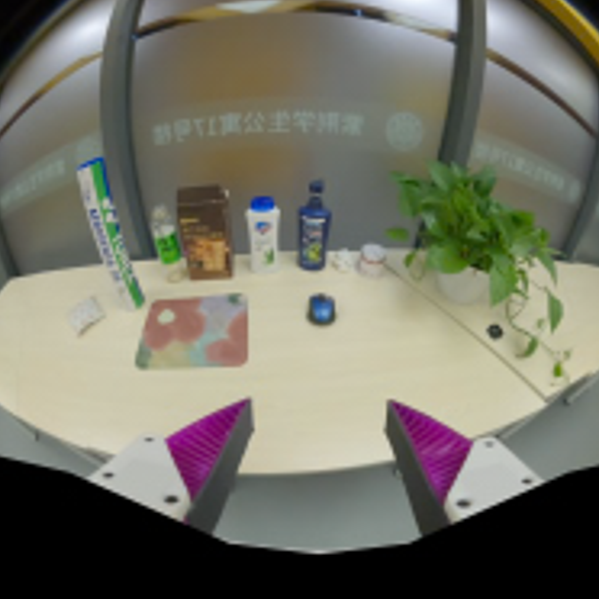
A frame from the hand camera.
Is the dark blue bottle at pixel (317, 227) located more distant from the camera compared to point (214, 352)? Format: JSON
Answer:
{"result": true}
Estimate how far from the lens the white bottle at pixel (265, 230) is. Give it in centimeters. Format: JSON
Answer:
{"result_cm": 65.6}
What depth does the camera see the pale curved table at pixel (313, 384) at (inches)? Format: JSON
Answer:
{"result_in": 20.1}
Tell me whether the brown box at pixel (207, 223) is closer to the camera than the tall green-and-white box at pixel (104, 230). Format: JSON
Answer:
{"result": false}
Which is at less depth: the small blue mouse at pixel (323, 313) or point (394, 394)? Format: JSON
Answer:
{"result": "point (394, 394)"}
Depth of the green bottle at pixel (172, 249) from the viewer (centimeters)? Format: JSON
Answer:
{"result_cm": 65.2}
